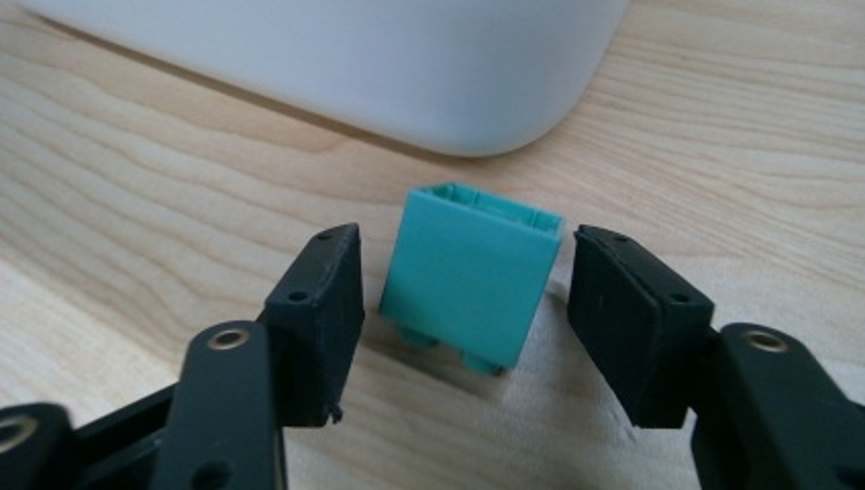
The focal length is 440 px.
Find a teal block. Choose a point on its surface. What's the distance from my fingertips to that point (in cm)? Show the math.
Where the fingertips would meet: pixel (466, 279), depth: about 11.2 cm
Teal block: pixel (476, 250), depth: about 8.7 cm
Forward = object depth - fingertip depth = 8.7 - 11.2 = -2.5 cm
Right of the fingertips: about 0.0 cm
Down from the fingertips: about -0.7 cm
Distance = sqrt(forward^2 + right^2 + down^2) = sqrt((-2.5)^2 + 0.0^2 + (-0.7)^2) = 2.6 cm
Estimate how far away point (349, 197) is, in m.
0.130
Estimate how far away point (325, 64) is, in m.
0.109
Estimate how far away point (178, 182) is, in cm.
13.7
